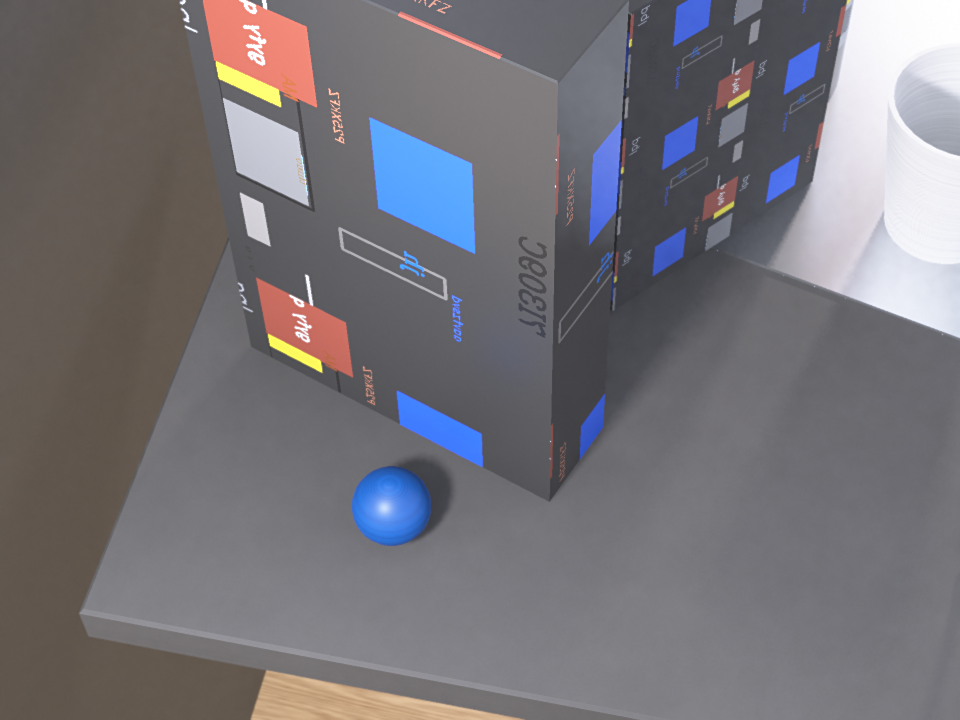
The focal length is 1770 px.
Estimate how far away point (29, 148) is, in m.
0.996
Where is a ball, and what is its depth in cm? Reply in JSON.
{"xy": [391, 506], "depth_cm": 86.6}
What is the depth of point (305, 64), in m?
0.753
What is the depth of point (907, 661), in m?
0.850
